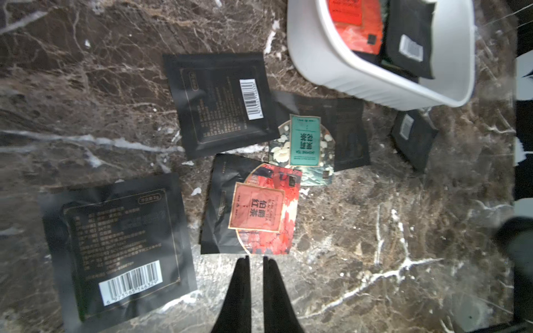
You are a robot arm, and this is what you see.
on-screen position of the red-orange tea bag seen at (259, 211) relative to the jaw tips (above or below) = Above
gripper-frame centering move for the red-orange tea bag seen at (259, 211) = Left 0.002 meters, down 0.026 meters
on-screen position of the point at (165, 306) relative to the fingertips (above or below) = Below
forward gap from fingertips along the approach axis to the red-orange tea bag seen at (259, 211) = 0.071 meters
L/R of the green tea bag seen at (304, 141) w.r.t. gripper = Right
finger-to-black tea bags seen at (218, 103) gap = 0.122 meters
